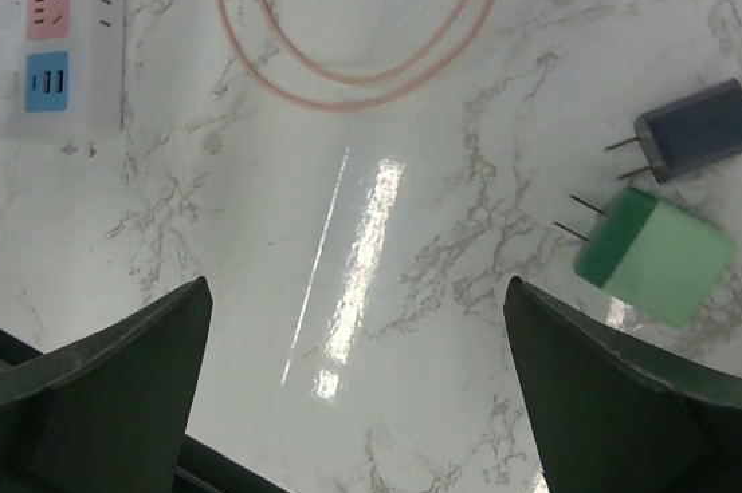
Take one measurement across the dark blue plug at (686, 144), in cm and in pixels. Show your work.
True span ≈ 2.6 cm
Endpoints: (670, 104), (696, 169)
Span in the image = √((696 − 670)² + (169 − 104)²) = 70 px
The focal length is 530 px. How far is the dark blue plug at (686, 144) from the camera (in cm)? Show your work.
Depth = focal length × true span ÷ span in the image = 530 × 2.6 ÷ 70 = 19.7 cm
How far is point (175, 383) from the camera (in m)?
0.122
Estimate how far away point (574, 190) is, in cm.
23.1
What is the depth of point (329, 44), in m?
0.271
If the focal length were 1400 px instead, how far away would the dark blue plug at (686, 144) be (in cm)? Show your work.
Depth = focal length × true span ÷ span in the image = 1400 × 2.6 ÷ 70 = 52.0 cm
